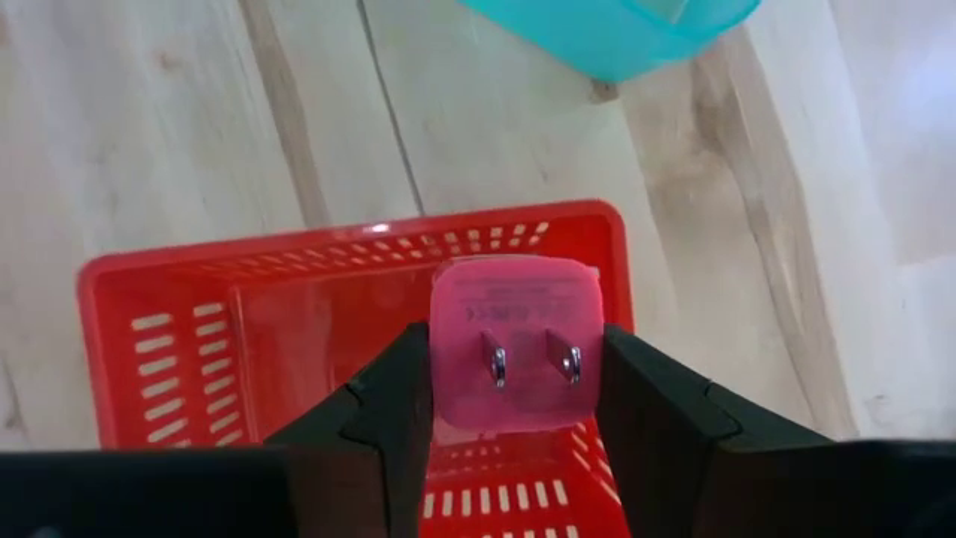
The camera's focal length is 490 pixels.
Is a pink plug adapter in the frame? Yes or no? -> yes
